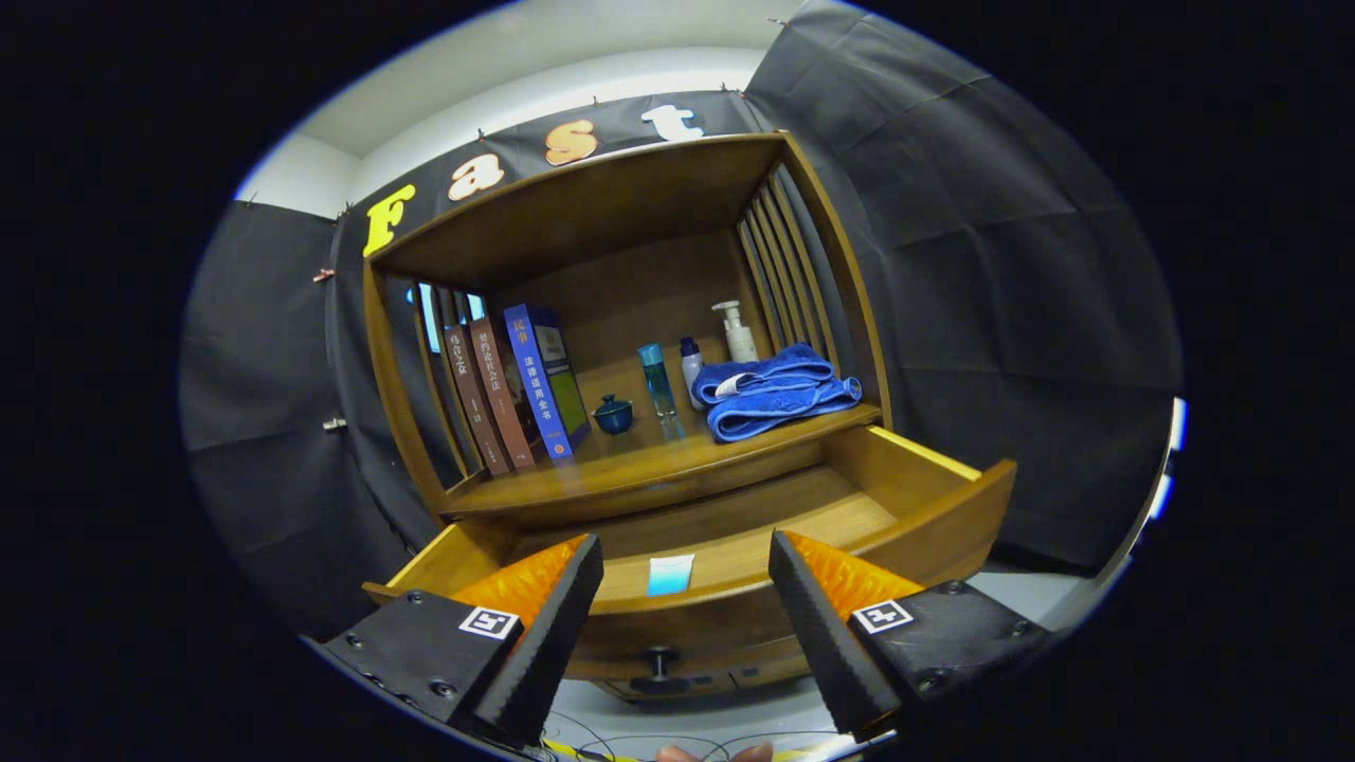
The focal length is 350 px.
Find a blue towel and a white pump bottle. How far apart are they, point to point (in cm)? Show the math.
Blue towel: at (797, 368), depth: about 39.1 cm
White pump bottle: at (736, 331), depth: about 55.4 cm
Gap across the image: about 9.6 cm
Depth gap = 55.4 - 39.1 = 16.3 cm
Total distance = sqrt(gap across the image^2 + depth gap^2) = sqrt(9.6^2 + 16.3^2) = 18.9 cm
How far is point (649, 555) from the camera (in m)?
0.352
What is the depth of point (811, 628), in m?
0.073
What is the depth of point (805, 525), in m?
0.330
